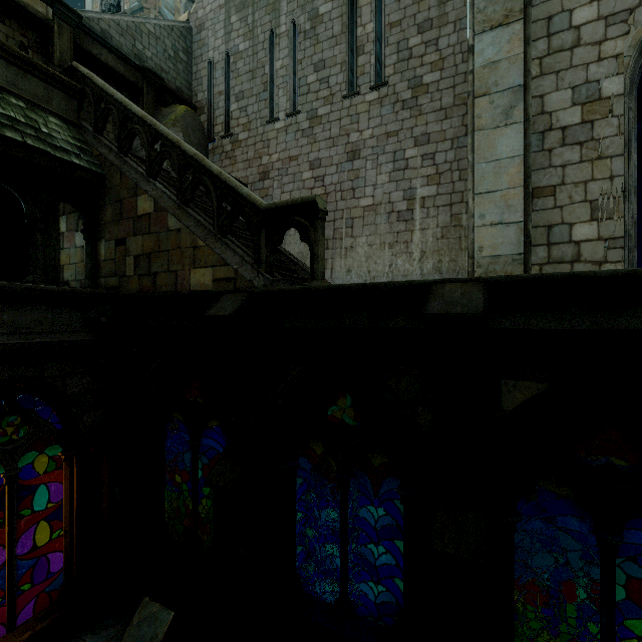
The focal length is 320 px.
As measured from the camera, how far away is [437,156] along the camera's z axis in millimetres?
9383

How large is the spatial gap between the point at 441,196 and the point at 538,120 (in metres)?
3.49

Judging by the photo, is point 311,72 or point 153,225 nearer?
point 153,225

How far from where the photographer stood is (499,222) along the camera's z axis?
509 centimetres

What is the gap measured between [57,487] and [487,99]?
62.2ft

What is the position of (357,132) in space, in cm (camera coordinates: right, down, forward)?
(122, -625, 1066)

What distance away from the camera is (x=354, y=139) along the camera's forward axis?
35.0 feet

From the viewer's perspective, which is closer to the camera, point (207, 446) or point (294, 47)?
point (207, 446)

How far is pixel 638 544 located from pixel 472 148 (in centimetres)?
2403

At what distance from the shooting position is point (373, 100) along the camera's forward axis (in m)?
10.5

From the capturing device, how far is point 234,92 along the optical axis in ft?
43.3

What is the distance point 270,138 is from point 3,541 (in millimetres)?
16280

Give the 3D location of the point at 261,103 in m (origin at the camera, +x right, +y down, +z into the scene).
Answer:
(-2.34, -8.51, 12.58)

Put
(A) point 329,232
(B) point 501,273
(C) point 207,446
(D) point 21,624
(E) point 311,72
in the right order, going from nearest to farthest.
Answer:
(B) point 501,273, (D) point 21,624, (C) point 207,446, (A) point 329,232, (E) point 311,72

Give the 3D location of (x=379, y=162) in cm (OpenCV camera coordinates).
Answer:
(186, -505, 1019)

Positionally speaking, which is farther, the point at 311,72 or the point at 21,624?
the point at 311,72

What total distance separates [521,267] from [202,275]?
515 cm

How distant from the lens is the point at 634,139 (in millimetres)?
5352

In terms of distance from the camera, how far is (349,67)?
36.1ft

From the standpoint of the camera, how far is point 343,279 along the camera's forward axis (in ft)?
33.7

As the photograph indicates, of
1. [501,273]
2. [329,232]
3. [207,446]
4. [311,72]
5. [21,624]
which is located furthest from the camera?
[311,72]

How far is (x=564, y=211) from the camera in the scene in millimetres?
5574

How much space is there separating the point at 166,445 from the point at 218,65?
15.1 m
